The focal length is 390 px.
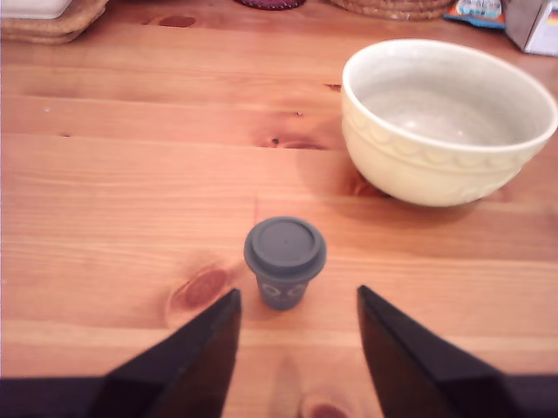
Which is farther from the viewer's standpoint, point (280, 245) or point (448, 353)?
point (280, 245)

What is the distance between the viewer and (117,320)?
0.182 m

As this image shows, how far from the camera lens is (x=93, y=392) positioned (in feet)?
0.186

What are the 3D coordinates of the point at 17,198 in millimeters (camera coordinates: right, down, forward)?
(-154, -6, 230)

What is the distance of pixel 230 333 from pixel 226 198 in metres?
0.134

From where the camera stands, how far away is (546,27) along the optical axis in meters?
0.395

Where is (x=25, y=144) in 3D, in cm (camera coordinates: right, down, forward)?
(-17.0, -4.2, 26.4)

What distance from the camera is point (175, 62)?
356 millimetres

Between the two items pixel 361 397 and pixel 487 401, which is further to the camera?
pixel 361 397

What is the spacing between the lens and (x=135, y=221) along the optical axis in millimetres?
224

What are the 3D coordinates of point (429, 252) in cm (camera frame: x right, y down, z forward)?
(8.2, 2.5, 22.1)

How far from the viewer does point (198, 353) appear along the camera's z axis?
9.1 cm

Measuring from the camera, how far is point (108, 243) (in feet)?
0.696

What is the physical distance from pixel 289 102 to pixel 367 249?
15.5 centimetres

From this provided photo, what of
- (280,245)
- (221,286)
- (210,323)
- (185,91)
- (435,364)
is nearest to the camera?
(435,364)

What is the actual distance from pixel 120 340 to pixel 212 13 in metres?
0.378

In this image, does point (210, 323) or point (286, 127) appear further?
point (286, 127)

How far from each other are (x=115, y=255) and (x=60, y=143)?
4.36 inches

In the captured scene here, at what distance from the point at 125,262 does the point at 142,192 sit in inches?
2.06

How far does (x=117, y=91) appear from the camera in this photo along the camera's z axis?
1.036 feet

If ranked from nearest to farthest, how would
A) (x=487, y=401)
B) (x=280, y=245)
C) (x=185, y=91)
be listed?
(x=487, y=401) < (x=280, y=245) < (x=185, y=91)

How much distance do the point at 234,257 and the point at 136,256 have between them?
5.1cm

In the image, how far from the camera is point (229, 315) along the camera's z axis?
0.372ft
